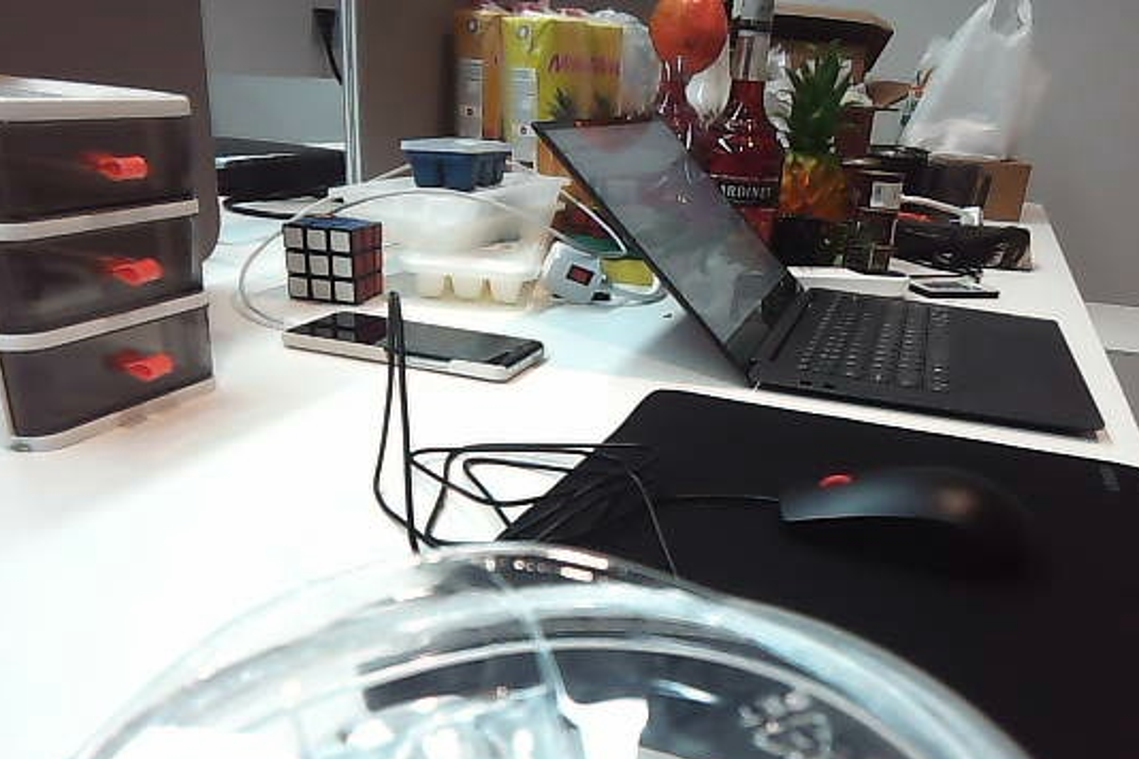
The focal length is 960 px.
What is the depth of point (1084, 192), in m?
1.943
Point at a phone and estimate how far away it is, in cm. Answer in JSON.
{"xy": [448, 350], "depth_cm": 63.7}
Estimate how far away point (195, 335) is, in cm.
53.8
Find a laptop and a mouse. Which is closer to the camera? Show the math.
Laptop: pixel (945, 361), depth ≈ 69.8 cm
Mouse: pixel (937, 517), depth ≈ 40.6 cm
Compare the depths: 40.6 < 69.8
Closer to the camera: mouse
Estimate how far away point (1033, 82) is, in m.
1.597
